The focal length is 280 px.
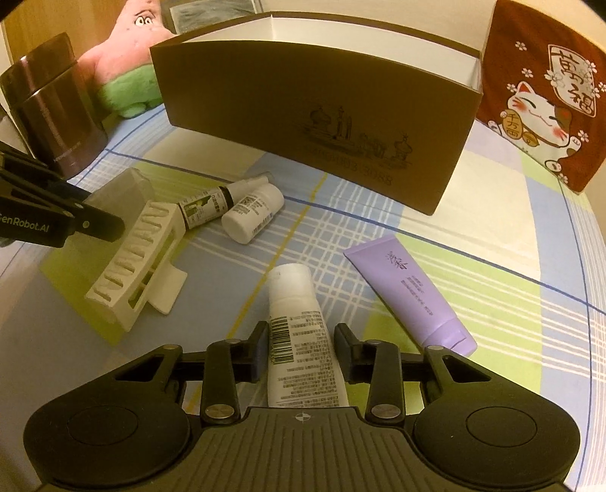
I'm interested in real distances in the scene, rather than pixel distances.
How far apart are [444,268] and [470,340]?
0.242 feet

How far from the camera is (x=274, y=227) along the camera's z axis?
21.8 cm

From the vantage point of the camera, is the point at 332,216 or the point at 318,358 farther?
the point at 332,216

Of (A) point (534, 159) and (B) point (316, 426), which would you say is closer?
(B) point (316, 426)

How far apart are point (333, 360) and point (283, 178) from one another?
17.9cm

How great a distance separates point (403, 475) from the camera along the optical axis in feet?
0.123

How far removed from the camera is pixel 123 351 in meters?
0.158

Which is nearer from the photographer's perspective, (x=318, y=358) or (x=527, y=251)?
(x=318, y=358)

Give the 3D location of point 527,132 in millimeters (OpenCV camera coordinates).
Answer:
(324, -187, 279)

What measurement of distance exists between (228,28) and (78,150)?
0.269 meters

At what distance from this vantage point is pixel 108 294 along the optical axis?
131 millimetres

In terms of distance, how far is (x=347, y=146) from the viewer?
21.6 cm

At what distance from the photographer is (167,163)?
27.2 centimetres

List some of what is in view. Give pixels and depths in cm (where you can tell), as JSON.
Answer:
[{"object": "purple tube", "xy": [413, 295], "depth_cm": 16.2}, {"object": "small white bottle", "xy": [252, 216], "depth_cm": 19.8}, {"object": "white tube", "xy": [299, 337], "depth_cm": 12.6}, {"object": "white slotted rack", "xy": [133, 261], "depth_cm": 14.8}, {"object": "red lucky-cat cloth", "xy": [545, 95]}, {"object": "dark spray bottle", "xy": [212, 206], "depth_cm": 21.1}]

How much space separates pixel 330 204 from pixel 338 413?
0.193 m

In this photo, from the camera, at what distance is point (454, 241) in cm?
21.0

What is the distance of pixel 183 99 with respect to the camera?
266 mm

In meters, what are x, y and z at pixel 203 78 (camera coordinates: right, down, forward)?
(-0.099, -0.184, 0.227)
